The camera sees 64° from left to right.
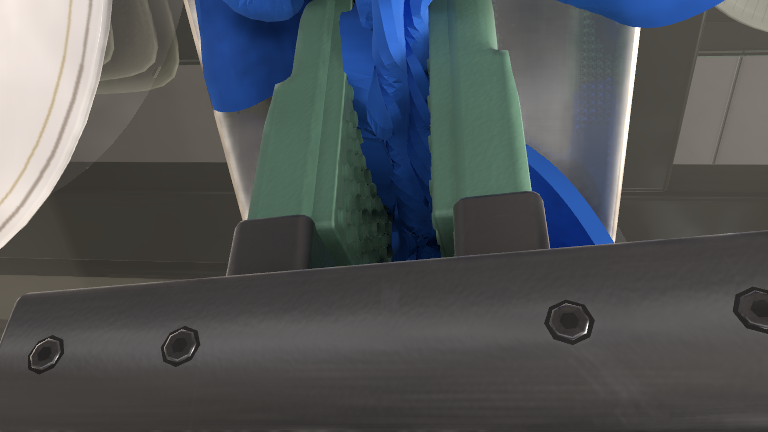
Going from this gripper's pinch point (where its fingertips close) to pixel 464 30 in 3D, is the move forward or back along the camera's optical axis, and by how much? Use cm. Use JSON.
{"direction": "back", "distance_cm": 2.8}

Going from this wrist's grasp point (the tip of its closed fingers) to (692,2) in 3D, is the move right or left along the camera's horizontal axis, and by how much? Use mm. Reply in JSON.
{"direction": "right", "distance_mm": 39}

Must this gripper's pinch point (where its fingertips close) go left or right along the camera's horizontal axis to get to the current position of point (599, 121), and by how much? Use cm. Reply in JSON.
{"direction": "right", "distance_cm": 4.3}

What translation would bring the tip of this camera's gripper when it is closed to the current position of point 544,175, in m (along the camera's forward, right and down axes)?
(0.015, 0.032, 0.023)

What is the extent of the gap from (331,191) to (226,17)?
5.6 cm

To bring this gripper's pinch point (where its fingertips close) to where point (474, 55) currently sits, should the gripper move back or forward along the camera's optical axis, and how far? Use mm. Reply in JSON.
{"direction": "back", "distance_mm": 31}

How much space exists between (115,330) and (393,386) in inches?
1.39

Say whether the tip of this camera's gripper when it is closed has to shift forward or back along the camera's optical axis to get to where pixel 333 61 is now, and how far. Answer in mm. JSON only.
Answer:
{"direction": "back", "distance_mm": 24}

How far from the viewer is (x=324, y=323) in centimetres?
6.8

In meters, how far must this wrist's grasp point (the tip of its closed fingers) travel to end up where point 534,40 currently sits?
0.029

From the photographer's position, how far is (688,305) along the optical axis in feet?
0.199

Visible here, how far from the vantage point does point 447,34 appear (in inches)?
3.97

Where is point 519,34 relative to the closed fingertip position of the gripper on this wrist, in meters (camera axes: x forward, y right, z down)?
(0.006, 0.024, -0.007)

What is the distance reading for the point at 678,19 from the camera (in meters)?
0.090

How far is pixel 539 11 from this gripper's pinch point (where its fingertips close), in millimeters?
30

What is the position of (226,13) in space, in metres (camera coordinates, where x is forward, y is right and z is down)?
(0.123, -0.032, -0.041)

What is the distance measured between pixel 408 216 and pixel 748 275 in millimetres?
63

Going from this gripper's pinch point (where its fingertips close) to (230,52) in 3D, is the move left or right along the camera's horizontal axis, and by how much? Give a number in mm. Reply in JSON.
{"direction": "left", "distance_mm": 37}

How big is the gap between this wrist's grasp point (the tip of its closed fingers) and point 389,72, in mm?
30

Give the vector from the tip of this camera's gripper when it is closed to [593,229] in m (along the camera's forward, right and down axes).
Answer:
(0.016, 0.044, 0.035)
